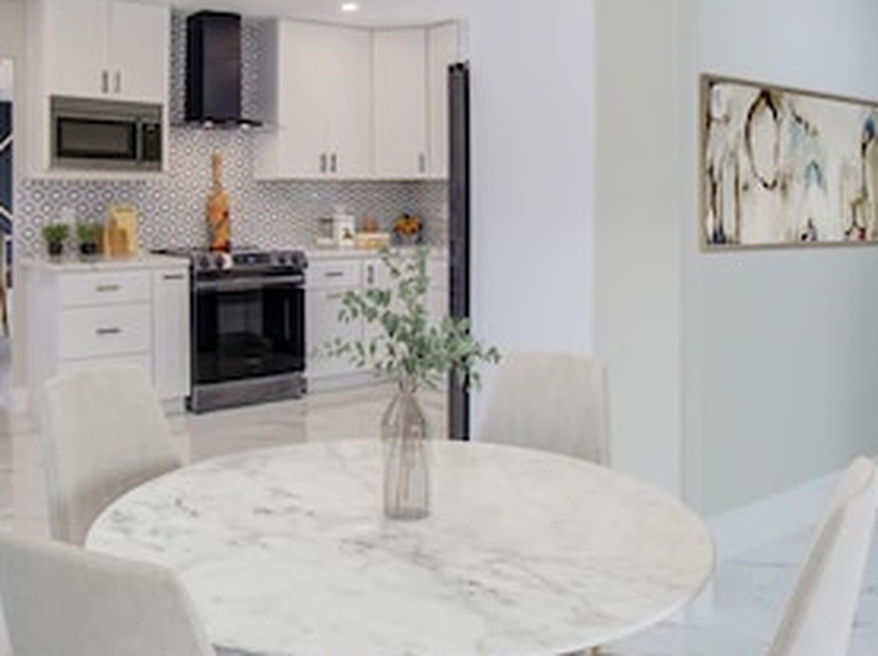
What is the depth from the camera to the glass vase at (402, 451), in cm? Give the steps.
Edges: (403, 382), (408, 521)
Actual size across the line of sight: about 23.9 cm
Size in the image = sqrt((408 - 403)^2 + (521 - 382)^2) = 139 px
Focal length: about 960 px
Distance from the camera = focal length * actual size / size in the image = 960 * 23.9 / 139 = 165.1 cm
